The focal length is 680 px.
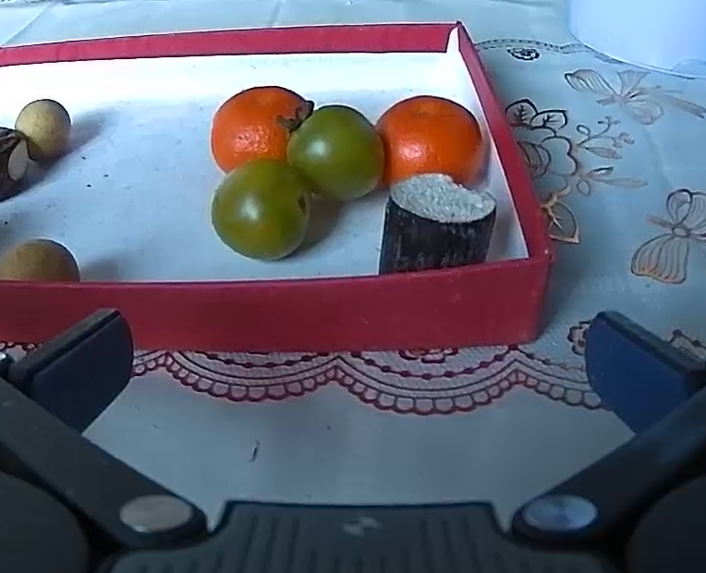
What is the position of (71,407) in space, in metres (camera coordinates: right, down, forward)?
(-0.045, 0.021, 0.104)

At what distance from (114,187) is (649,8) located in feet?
0.990

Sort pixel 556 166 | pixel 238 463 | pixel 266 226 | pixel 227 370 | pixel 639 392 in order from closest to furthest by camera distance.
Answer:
pixel 639 392 → pixel 238 463 → pixel 227 370 → pixel 266 226 → pixel 556 166

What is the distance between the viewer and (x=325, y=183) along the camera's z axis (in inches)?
9.36

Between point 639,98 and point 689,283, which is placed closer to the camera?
point 689,283

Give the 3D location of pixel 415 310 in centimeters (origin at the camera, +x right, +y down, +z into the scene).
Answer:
(1.7, 0.7, 19.1)

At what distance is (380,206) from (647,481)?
0.201 meters

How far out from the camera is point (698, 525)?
0.183 ft

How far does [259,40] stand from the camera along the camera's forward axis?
1.071ft

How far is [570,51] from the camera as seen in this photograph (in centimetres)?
37.7

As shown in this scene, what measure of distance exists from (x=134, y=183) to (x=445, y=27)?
0.168m

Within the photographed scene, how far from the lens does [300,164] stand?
23.6 cm

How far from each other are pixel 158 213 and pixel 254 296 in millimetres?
96

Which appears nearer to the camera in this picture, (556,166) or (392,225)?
(392,225)

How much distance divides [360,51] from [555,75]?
108 millimetres

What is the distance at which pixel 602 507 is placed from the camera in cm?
6.2

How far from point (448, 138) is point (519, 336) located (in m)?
0.084

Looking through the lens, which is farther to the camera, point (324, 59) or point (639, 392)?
point (324, 59)

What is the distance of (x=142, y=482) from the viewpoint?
0.217 ft

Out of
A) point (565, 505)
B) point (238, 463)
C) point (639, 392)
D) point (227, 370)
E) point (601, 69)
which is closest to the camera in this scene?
point (565, 505)

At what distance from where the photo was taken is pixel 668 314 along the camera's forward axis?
20.7 cm

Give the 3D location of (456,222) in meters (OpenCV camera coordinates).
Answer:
(0.030, -0.018, 0.198)

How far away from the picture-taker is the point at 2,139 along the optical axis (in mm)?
272
